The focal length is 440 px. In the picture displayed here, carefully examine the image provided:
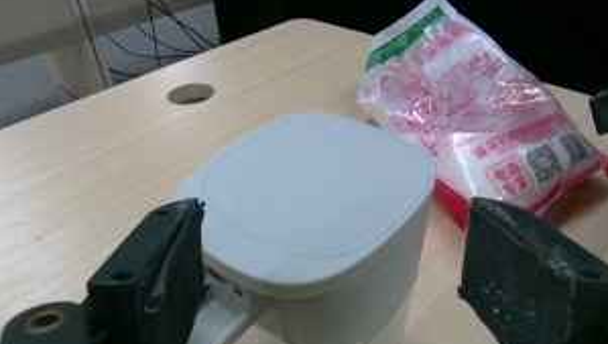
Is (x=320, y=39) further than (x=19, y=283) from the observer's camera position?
Yes

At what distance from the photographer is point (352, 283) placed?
12.9 cm

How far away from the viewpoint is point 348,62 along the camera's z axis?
1.711 feet

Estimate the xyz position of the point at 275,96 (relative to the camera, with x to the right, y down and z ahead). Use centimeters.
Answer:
(-2.9, -7.6, 45.4)

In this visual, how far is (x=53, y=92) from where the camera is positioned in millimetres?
2011

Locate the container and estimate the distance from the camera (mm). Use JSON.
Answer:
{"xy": [316, 204], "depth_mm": 143}

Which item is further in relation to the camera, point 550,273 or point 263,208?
point 263,208

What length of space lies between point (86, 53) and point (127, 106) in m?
1.292

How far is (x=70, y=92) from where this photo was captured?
77.52 inches

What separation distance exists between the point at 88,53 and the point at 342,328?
1.673 m

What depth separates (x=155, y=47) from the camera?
182.5 centimetres

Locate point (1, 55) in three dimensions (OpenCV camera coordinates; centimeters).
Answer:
(-96.0, -36.7, 139.8)

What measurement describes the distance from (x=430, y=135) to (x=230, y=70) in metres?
0.288

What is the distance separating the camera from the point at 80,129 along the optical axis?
41.6 cm

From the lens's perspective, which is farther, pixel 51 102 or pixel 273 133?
pixel 51 102

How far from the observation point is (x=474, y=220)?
9.4 cm

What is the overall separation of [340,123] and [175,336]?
0.118m

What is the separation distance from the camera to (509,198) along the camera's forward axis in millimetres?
266
